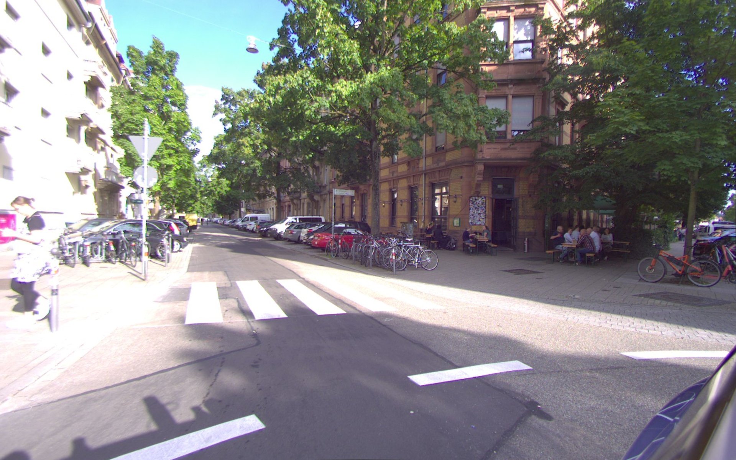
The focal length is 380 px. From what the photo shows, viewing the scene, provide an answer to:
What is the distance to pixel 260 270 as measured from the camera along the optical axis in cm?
1156

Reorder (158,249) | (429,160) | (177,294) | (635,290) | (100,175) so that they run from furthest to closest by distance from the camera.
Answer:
(100,175) → (429,160) → (158,249) → (635,290) → (177,294)

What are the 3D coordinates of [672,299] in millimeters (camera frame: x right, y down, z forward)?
(6268, 1447, 7698)

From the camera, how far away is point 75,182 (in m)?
24.7

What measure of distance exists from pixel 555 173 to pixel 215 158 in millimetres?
28226

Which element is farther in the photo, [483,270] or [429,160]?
[429,160]

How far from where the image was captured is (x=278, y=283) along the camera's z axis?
30.1ft

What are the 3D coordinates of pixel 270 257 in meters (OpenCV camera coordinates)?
(-3.80, 1.27, 15.62)

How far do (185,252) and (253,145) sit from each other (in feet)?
67.6

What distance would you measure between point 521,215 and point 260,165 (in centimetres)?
2525

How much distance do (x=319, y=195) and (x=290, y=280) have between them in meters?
33.0

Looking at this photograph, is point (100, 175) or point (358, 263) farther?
point (100, 175)

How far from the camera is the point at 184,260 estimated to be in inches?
564

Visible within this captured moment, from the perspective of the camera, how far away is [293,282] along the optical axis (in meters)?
9.49

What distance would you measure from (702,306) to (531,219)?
12162 millimetres

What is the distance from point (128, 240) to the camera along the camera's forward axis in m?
11.9

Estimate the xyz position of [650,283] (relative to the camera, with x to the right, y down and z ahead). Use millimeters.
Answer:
(7391, 1430, 9780)

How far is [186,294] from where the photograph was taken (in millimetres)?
7571

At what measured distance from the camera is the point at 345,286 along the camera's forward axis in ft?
30.0

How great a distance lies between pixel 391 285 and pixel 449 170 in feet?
41.9

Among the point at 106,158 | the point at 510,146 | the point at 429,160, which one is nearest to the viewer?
the point at 510,146

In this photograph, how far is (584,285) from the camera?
30.5 feet
